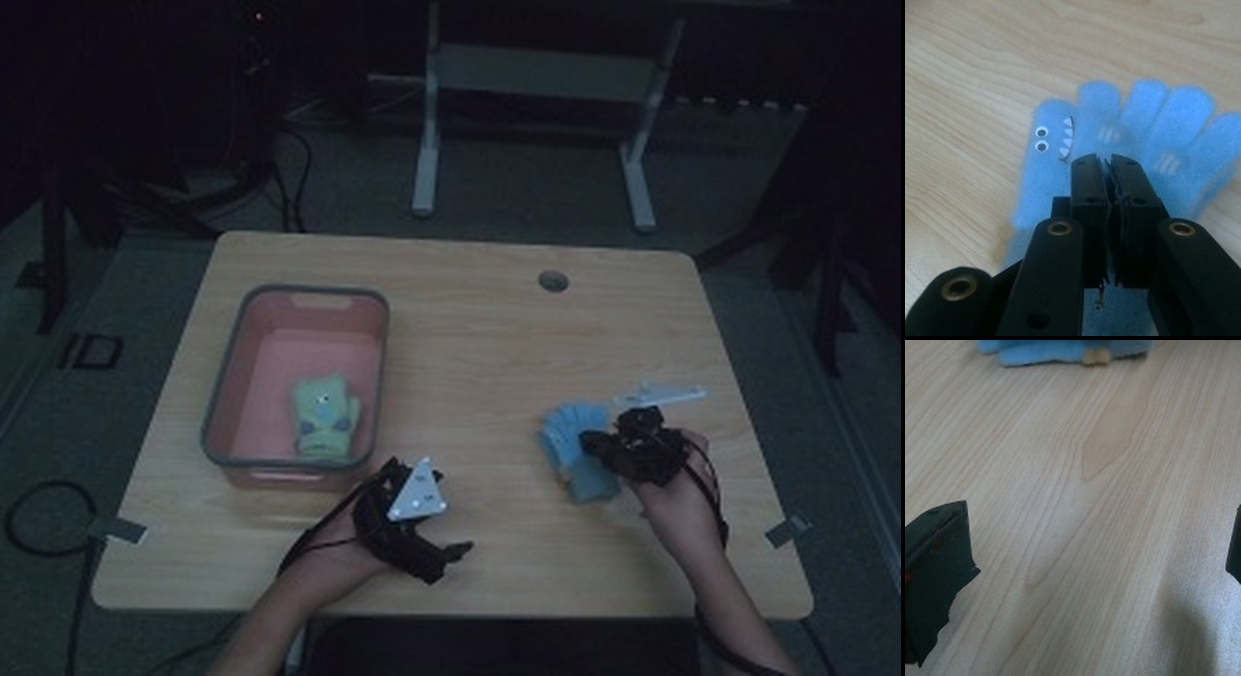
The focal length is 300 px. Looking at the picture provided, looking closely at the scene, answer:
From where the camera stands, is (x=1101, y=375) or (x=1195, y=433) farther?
(x=1101, y=375)

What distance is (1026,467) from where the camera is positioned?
0.15 meters

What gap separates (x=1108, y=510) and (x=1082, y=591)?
39mm

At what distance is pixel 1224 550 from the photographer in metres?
0.12

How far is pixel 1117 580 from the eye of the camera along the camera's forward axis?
120 mm

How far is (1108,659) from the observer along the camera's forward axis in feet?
0.34

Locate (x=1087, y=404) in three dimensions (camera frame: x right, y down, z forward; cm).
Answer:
(0.9, -6.1, 18.1)

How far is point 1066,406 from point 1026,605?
0.389 feet

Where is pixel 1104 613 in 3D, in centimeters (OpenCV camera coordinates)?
(1.2, 3.9, 11.3)

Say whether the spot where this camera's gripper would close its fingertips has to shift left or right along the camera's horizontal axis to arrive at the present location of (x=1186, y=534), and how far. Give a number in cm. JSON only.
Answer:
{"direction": "right", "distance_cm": 3.9}

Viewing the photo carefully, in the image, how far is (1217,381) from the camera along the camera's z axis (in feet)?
0.61

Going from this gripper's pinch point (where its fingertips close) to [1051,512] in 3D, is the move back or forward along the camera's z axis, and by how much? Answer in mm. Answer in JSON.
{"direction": "forward", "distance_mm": 27}

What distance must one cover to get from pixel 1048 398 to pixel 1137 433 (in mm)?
62

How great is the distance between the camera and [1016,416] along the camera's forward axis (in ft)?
0.59

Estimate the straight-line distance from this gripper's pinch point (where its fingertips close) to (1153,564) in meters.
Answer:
0.03

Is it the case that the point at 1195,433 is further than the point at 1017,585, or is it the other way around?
the point at 1195,433

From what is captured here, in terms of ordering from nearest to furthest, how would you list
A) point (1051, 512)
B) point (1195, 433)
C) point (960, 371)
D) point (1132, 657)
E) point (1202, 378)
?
point (1132, 657)
point (1051, 512)
point (1195, 433)
point (1202, 378)
point (960, 371)

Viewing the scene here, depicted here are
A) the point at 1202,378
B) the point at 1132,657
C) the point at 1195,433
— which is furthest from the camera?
the point at 1202,378

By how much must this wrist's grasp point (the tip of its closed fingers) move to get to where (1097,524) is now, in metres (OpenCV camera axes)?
(0.001, 0.001, 0.022)

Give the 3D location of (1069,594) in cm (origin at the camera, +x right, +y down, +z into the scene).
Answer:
(-0.1, 3.3, 11.8)

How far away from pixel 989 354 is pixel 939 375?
39 millimetres

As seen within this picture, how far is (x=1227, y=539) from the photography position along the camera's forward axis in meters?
0.13

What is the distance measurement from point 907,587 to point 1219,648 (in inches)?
3.92

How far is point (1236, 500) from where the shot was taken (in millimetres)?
137

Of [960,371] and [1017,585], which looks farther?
[960,371]

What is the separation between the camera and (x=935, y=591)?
0.244 feet
